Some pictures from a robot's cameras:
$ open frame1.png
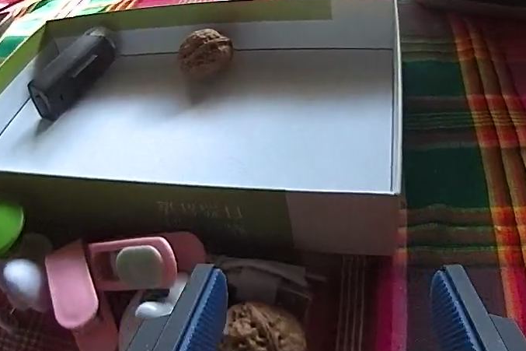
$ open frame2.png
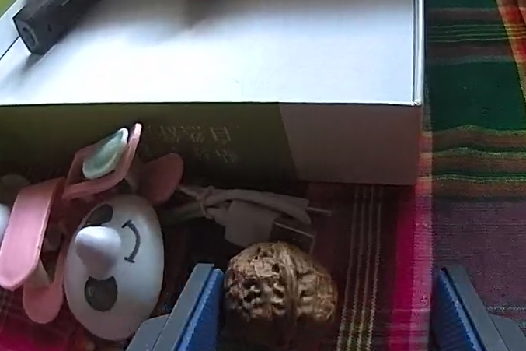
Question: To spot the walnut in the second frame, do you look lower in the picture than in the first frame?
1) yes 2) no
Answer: 1

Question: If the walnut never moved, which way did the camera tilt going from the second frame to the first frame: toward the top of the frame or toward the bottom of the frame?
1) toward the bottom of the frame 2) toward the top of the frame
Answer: 1

